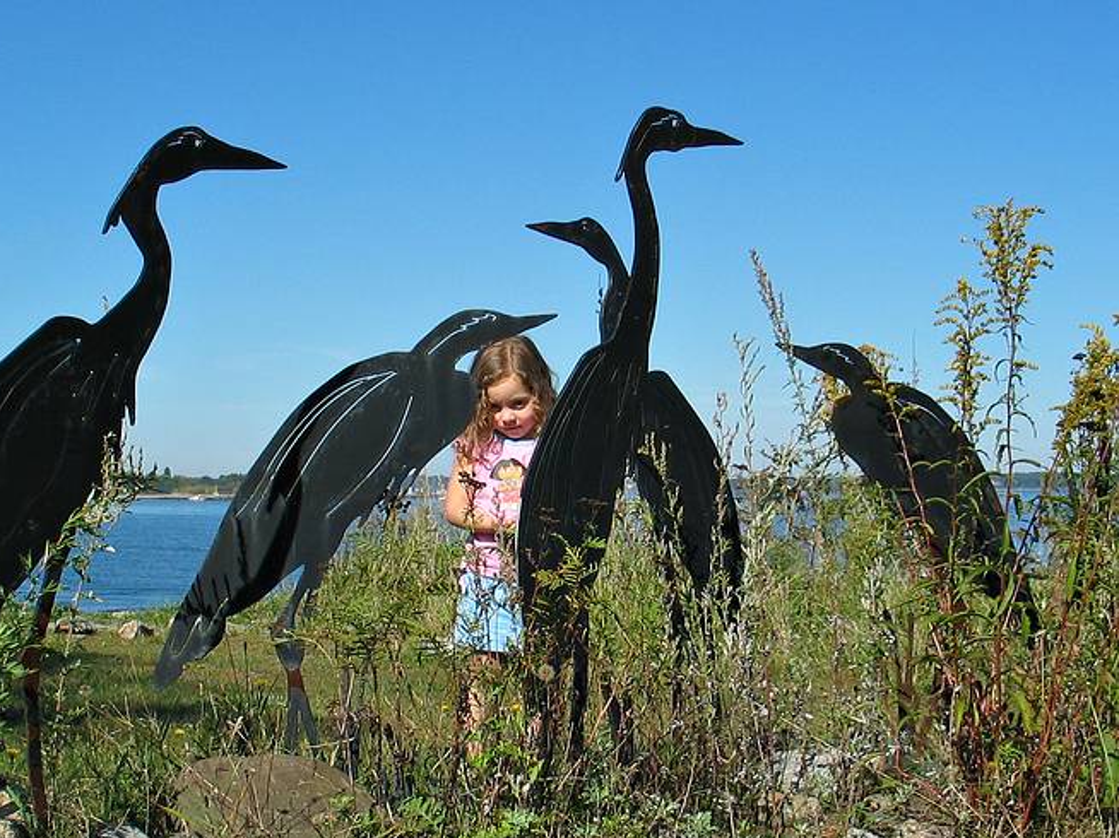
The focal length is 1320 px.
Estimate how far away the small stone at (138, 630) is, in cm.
1021.9
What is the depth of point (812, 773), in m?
4.480
